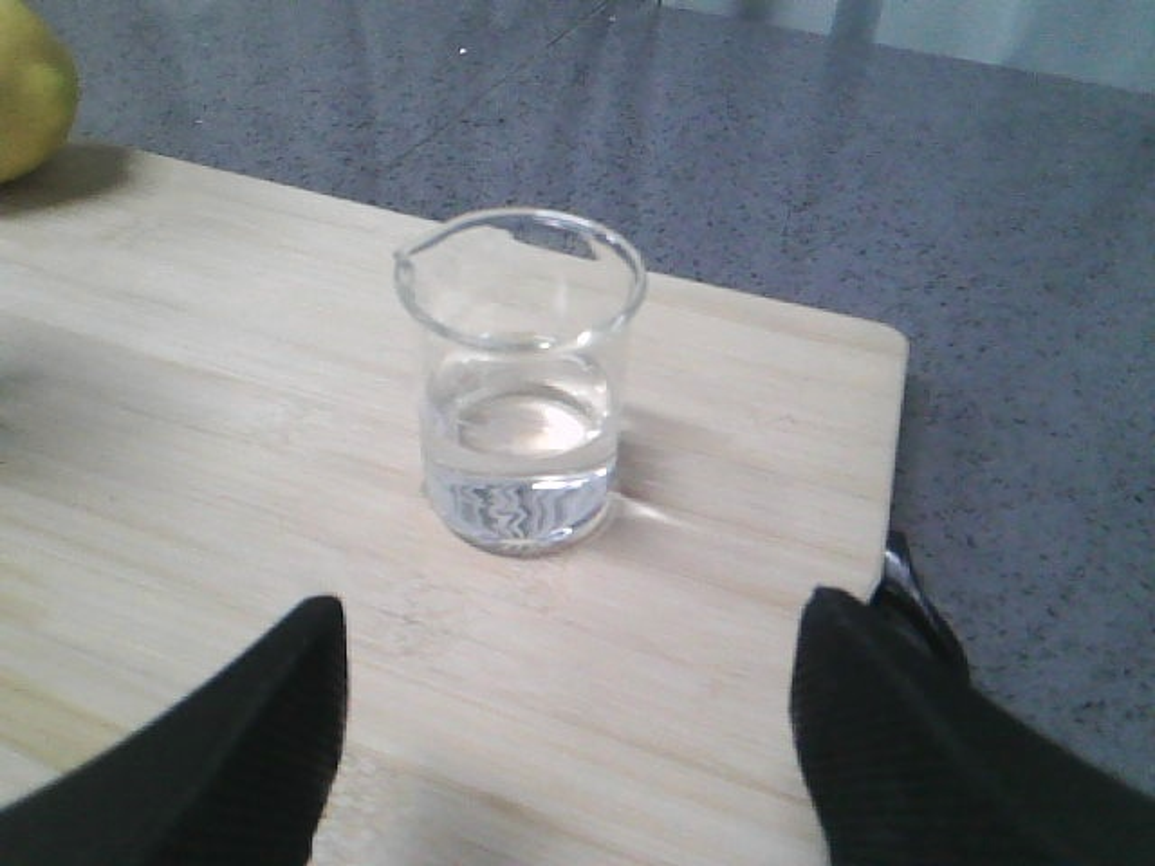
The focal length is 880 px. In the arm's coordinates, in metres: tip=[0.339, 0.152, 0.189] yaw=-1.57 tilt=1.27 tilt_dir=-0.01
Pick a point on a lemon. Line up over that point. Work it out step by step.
Lemon: at (38, 71)
Spot straight below the gripper: (584, 842)
Error right in the image ≈ -0.165 m
Error up in the image ≈ 0.212 m
Image right, in the arm's axes = (cos(yaw), sin(yaw)) = (cos(-1.57), sin(-1.57)) = (0.001, -1.000)
Image up, in the arm's axes = (-sin(yaw), cos(yaw)) = (1.000, 0.001)
Move = error right × image right + error up × image up = -0.165 × (0.001, -1.000) + 0.212 × (1.000, 0.001) = (0.212, 0.165) m
Target = tip + move = (0.339, 0.152) + (0.212, 0.165) = (0.551, 0.317) m
Length of the move = √(0.212² + 0.165²) = 0.269 m
Lined up already (within 0.02 m)? 0.269 ≥ 0.02, so no
